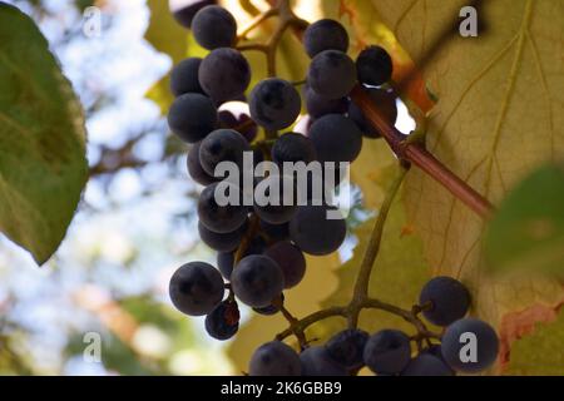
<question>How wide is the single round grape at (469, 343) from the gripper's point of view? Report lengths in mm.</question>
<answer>14 mm.</answer>
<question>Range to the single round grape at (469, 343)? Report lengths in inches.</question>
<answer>13.6 in.</answer>
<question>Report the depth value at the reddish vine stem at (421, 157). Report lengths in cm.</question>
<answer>38.2 cm.</answer>
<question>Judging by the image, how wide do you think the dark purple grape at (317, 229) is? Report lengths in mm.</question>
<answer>14 mm.</answer>
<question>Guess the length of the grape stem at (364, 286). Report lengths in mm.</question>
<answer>54 mm.</answer>
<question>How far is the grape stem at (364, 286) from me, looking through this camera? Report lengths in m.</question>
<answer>0.371 m.</answer>
